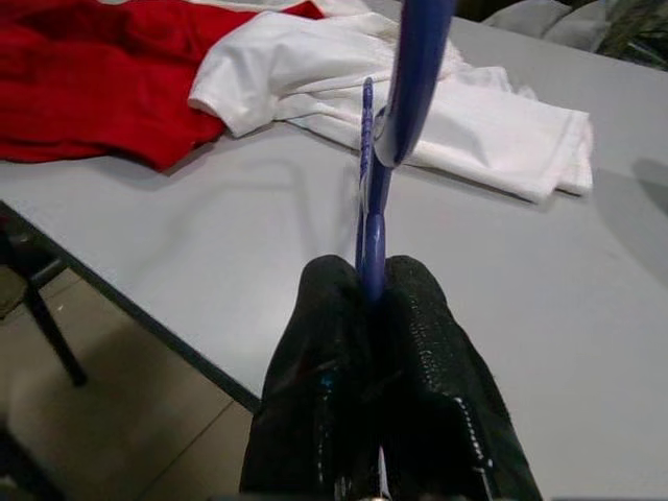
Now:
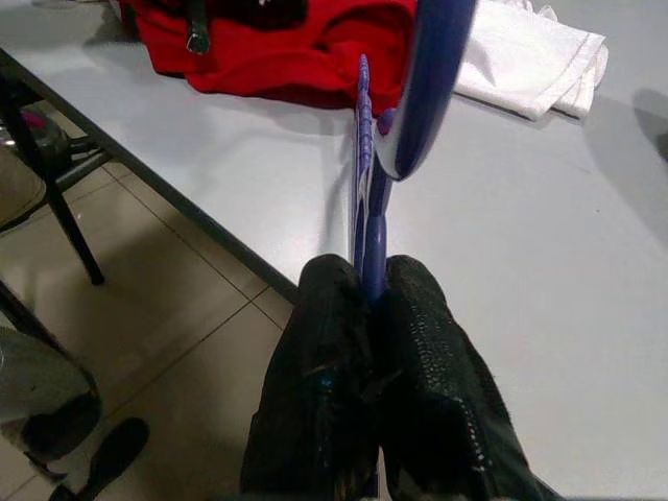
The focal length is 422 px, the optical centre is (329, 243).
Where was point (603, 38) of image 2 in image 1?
[587, 114]
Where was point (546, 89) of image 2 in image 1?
[544, 169]
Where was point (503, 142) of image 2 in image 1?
[515, 233]
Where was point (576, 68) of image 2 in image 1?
[569, 145]
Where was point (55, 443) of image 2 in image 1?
out of view
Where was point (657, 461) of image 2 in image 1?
out of view
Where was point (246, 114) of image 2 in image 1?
[241, 229]
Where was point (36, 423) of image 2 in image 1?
out of view
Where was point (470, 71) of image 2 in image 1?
[465, 158]
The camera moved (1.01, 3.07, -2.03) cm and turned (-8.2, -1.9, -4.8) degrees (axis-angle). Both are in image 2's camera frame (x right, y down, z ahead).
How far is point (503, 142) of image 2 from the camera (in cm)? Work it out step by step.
Same point in image 1: (515, 233)
Lens distortion: small
Corrected for the turn = (515, 233) rotated by (8.2, 1.9, 4.8) degrees = (537, 188)
Disparity in y = 188 - 142 = 46 px
Pixels from centre = 188 - 243 = -55 px
Depth = (focal length * move down - pixels from centre * move ahead) / disparity = (422 * 3.07 - (-55) * (-2.03)) / 46 = (1295.54 - 111.65) / 46 = 1183.89 / 46 = 25.7 cm
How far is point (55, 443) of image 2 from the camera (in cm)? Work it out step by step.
Same point in image 1: out of view, so can't triangulate
Estimated depth: about 48.6 cm
